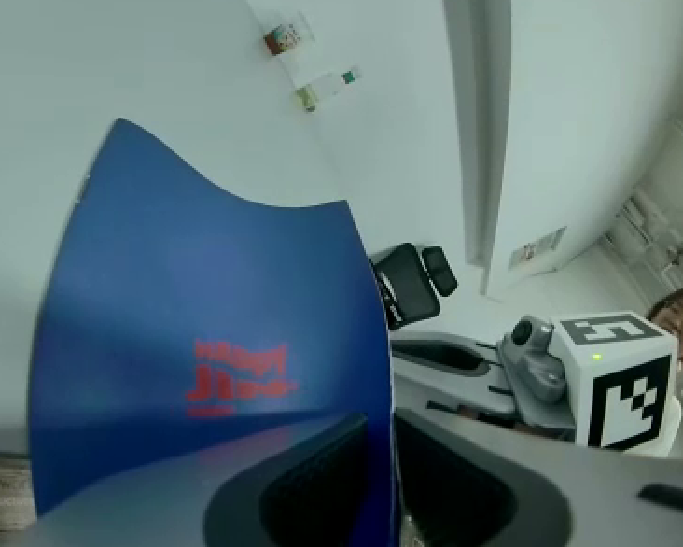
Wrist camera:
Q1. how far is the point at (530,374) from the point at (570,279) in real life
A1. 327.5 cm.

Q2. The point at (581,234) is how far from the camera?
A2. 207.7 cm.

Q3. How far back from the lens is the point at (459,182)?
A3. 138.6 cm.

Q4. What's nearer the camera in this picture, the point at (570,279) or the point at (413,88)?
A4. The point at (413,88).

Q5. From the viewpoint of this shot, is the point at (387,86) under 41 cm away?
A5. No.

